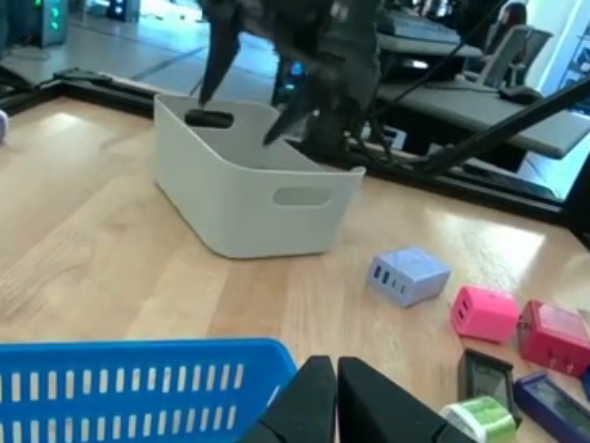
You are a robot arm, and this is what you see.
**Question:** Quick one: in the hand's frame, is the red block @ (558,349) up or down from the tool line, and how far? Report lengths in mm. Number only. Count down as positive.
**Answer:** 130

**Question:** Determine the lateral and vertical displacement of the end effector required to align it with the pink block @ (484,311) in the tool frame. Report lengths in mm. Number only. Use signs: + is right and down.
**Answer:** 143, 105

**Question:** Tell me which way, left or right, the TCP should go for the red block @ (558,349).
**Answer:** right

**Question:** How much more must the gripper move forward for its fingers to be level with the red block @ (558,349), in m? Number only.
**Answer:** 0.264

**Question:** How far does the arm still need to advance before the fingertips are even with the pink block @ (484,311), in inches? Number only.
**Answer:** 11.0

